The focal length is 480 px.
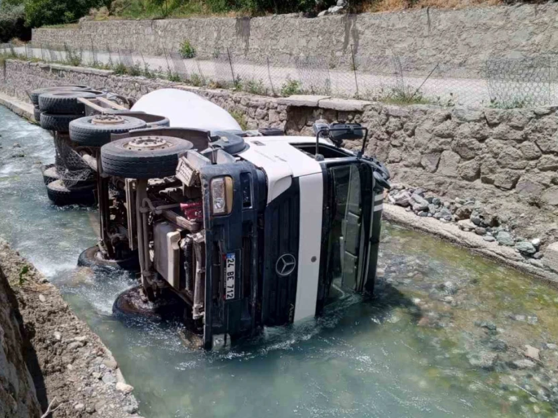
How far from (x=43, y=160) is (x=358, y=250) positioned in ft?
29.9

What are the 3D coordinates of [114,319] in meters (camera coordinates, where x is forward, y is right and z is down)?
(4.81, -1.69, 1.13)

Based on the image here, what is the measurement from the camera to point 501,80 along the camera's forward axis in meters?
7.28

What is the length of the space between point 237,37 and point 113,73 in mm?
4297

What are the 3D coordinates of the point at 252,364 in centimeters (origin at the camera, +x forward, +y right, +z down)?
(418, -23, 136)

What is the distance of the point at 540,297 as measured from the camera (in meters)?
5.47

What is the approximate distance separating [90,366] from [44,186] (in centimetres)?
665

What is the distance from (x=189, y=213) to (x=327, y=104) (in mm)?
5065

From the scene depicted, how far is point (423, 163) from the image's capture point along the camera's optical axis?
24.8 feet

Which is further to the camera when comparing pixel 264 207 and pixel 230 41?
pixel 230 41

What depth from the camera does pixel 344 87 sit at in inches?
394

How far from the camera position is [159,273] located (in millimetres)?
4582

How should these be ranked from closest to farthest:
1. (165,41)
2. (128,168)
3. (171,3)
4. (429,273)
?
1. (128,168)
2. (429,273)
3. (165,41)
4. (171,3)

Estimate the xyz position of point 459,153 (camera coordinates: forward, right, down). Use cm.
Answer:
(713, 258, -80)

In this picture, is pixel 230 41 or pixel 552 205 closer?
pixel 552 205

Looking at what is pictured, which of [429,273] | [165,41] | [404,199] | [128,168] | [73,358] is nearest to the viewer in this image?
[73,358]

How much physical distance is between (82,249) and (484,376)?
5.12 metres

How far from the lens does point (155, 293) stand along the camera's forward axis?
192 inches

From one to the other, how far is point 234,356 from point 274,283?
76 cm

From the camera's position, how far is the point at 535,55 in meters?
8.90

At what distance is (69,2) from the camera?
34195 millimetres

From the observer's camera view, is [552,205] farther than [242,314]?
Yes

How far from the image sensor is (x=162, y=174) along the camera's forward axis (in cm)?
428
